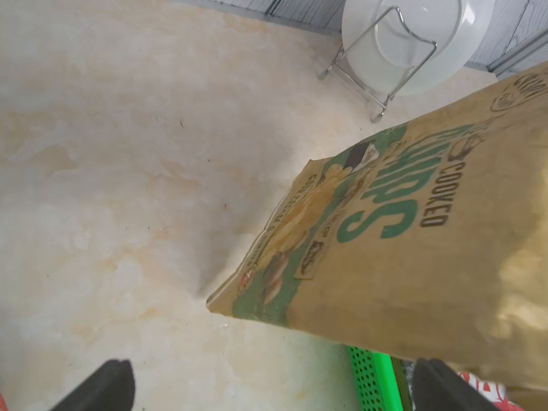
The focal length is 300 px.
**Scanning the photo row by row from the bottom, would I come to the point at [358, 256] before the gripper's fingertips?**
No.

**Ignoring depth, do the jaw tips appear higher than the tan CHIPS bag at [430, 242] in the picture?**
No.

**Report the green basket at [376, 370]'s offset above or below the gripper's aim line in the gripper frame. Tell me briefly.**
Go 0.162 m down.

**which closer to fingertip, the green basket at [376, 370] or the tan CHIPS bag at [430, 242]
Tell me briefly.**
the tan CHIPS bag

